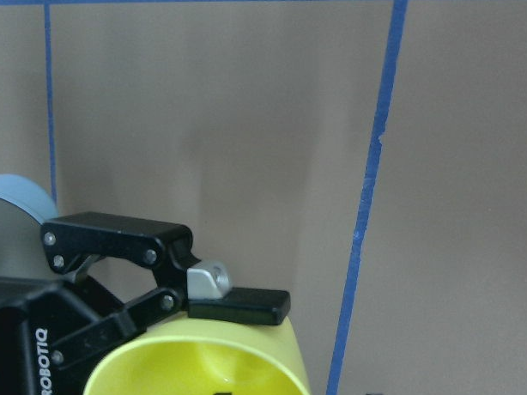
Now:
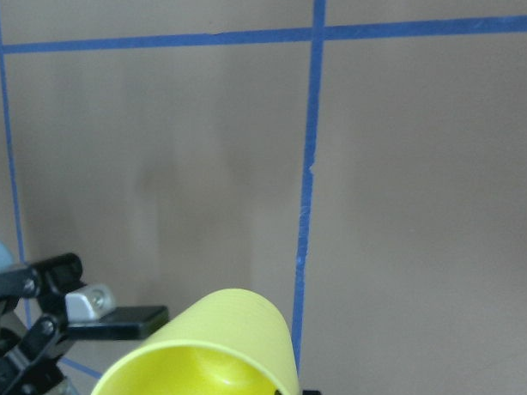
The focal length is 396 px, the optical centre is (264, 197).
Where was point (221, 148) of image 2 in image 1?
[281, 113]
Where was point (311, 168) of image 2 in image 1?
[380, 138]
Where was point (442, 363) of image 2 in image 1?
[504, 350]
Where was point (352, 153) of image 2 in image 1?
[428, 123]
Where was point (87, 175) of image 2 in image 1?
[132, 135]
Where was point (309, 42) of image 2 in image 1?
[391, 0]
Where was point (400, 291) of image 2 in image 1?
[466, 272]
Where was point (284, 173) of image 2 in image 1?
[349, 142]
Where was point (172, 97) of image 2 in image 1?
[231, 55]
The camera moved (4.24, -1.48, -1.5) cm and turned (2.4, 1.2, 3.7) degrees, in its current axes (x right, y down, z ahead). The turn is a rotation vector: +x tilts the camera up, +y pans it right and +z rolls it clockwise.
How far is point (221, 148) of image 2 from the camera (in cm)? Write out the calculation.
Same point in image 1: (281, 113)
Lens distortion: small
With the camera's turn undone = (281, 113) rotated by (-2.4, -1.2, -3.7) degrees = (268, 130)
Shift in x = 268 - 221 = 47 px
Pixels from centre = 268 - 264 = 4 px
Depth = (focal length · move right - pixels from centre · move ahead) / shift = (396 · 4.24 - 4 · (-1.5)) / 47 = (1679.04 - (-6)) / 47 = 1685.04 / 47 = 35.9 cm
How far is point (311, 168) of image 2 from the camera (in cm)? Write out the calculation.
Same point in image 1: (380, 138)
Lens distortion: small
With the camera's turn undone = (380, 138) rotated by (-2.4, -1.2, -3.7) degrees = (367, 148)
Shift in x = 367 - 311 = 56 px
Pixels from centre = 367 - 264 = 103 px
Depth = (focal length · move right - pixels from centre · move ahead) / shift = (396 · 4.24 - 103 · (-1.5)) / 56 = (1679.04 - (-154.5)) / 56 = 1833.54 / 56 = 32.7 cm
